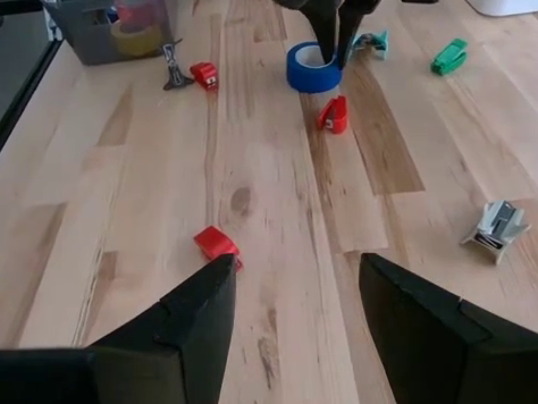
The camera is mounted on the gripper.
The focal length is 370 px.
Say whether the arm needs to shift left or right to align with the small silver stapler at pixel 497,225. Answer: right
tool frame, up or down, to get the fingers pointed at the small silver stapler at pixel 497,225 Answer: down
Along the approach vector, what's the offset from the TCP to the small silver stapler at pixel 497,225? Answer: approx. 5.3 inches
